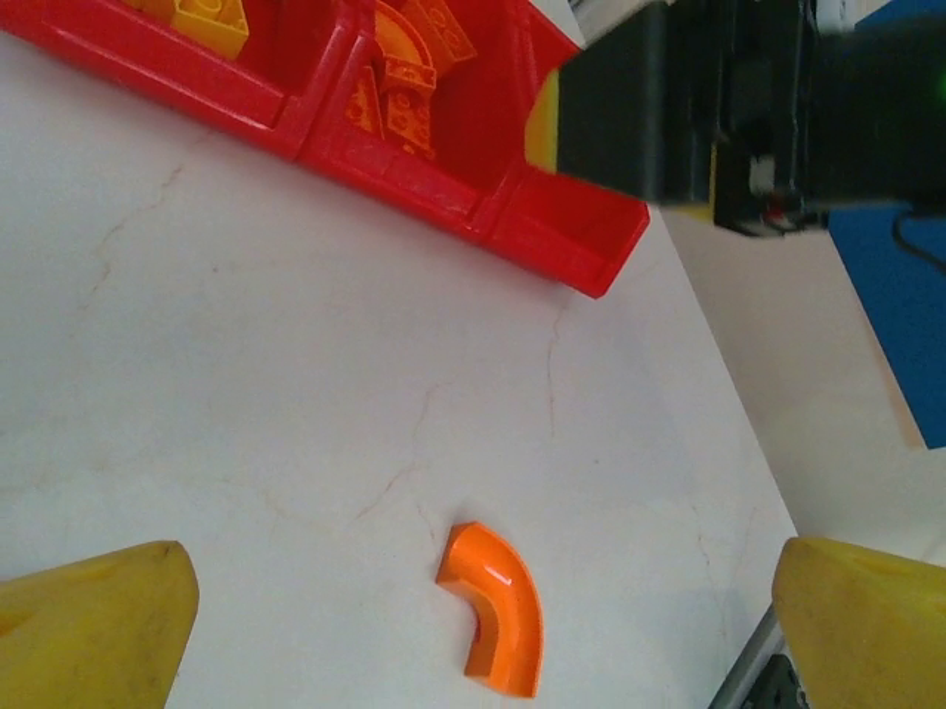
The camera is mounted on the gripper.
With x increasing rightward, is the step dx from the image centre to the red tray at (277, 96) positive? no
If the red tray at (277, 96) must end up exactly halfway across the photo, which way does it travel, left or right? right
